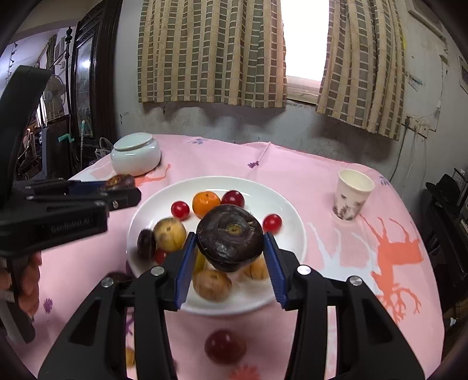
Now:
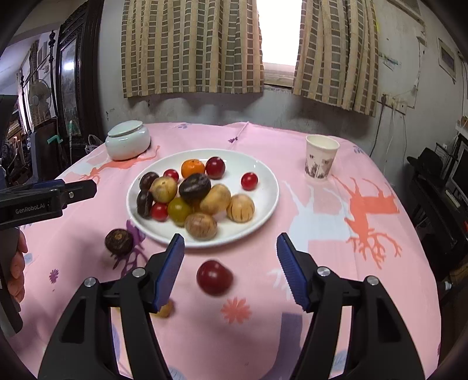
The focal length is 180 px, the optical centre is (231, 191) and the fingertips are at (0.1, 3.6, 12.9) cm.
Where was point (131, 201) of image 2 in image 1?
[132, 239]
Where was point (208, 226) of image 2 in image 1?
[221, 289]
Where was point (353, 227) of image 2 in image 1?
[378, 283]
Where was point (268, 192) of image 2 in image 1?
[293, 239]
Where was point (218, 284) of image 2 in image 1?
[228, 355]
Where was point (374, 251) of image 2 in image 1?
[396, 310]
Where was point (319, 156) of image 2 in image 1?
[351, 198]
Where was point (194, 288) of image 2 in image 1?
[201, 352]
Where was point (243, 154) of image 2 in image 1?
[266, 188]
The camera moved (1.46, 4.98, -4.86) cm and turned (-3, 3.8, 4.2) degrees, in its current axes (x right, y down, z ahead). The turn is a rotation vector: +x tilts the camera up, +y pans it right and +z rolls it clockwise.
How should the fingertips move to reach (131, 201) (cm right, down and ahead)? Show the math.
Match in image 1: (132, 239)
Lens distortion: too large to triangulate
Estimated depth ≈ 25.7 cm
Right of the camera ≈ -16.0 cm
Down from the camera ≈ 1.7 cm
Offset = (right, down, depth) - fingertips = (-16.0, 1.7, 25.7) - (0.1, 3.6, 12.9) = (-16.1, -1.9, 12.8) cm
Between the fingers? no
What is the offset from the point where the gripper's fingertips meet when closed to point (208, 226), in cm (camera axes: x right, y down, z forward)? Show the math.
Match in image 1: (221, 289)
Lens distortion: too large to triangulate
Estimated depth ≈ 21.5 cm
Right of the camera = (x - centre x) · depth / focal length = (208 - 231) · 21.5 / 180 = -2.7 cm
Down from the camera = (y - centre y) · depth / focal length = (226 - 191) · 21.5 / 180 = 4.2 cm
Offset = (right, down, depth) - fingertips = (-2.7, 4.2, 21.5) - (0.1, 3.6, 12.9) = (-2.8, 0.6, 8.6) cm
Between the fingers? no
